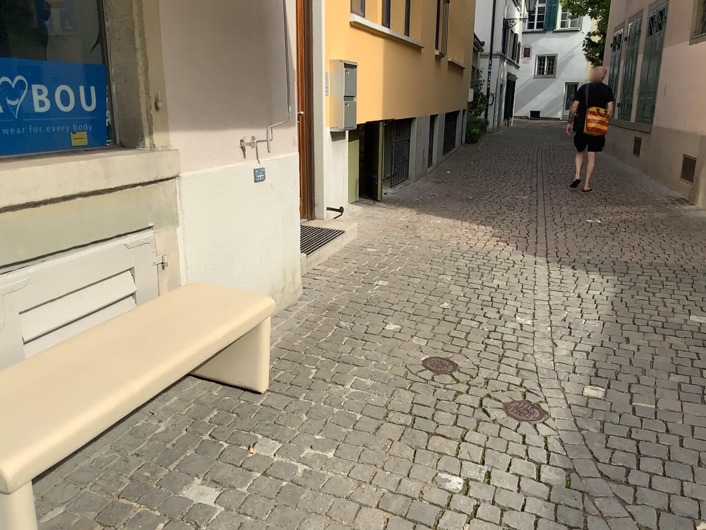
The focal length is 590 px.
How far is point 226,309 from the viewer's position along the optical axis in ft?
8.18

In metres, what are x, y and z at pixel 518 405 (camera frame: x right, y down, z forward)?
(0.82, 0.67, 2.81)

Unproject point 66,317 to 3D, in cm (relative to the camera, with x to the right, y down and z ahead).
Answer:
(-107, 20, 223)

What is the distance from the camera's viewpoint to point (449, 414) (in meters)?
2.70

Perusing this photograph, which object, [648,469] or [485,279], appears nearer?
[648,469]

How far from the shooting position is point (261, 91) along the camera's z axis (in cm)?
334

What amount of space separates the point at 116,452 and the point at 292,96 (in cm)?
235

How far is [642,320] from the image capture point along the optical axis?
3881 mm

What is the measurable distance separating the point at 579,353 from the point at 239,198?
2136 millimetres

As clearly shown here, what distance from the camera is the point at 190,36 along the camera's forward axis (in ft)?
8.84

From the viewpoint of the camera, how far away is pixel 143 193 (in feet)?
8.35

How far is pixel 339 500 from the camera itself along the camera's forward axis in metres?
2.10

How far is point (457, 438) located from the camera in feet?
8.26

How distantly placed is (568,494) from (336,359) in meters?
1.36

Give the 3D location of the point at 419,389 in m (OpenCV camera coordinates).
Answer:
(0.36, 0.61, 2.91)

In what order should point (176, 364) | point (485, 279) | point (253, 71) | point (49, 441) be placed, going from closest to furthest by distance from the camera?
point (49, 441) < point (176, 364) < point (253, 71) < point (485, 279)

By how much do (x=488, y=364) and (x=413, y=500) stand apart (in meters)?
1.26

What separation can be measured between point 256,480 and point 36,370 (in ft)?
2.82

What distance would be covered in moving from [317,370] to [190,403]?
68 centimetres

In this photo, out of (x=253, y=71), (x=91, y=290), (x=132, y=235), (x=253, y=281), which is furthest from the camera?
(x=253, y=281)

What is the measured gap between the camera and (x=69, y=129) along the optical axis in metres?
2.40

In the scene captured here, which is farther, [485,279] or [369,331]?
[485,279]

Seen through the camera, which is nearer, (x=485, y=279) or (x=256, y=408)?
(x=256, y=408)
